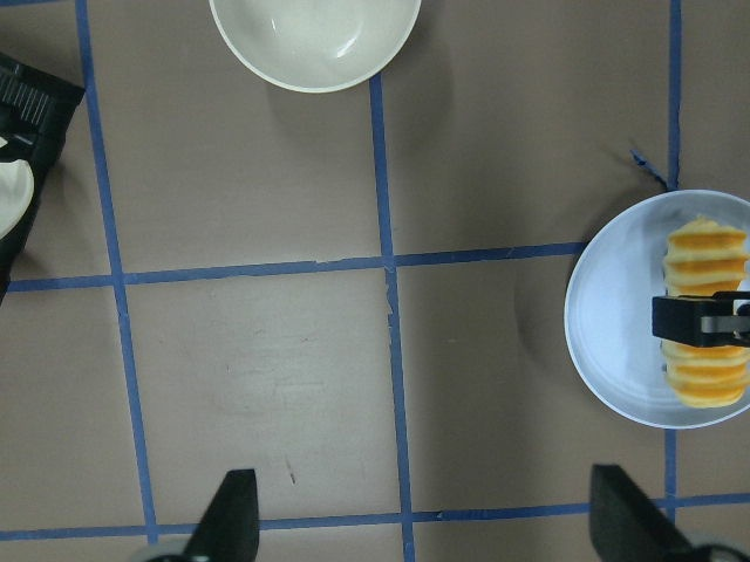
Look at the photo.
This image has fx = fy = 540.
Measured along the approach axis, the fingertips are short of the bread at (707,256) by 0.27 m.
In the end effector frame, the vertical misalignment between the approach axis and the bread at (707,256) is 0.05 m up.
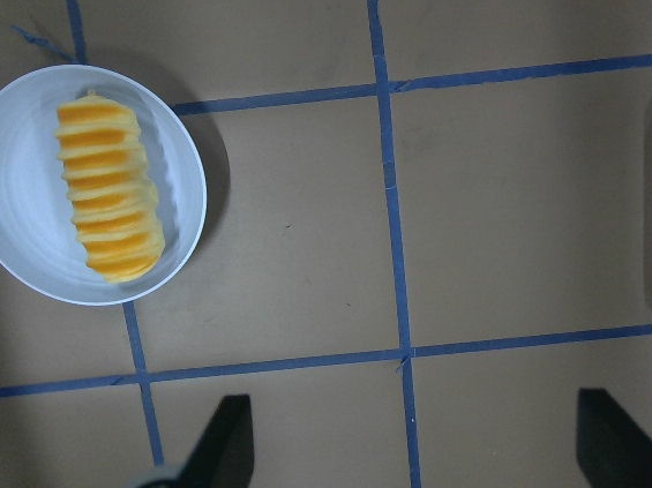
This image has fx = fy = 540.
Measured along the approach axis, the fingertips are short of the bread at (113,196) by 0.27 m.
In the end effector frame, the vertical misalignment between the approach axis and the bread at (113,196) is 0.04 m up.
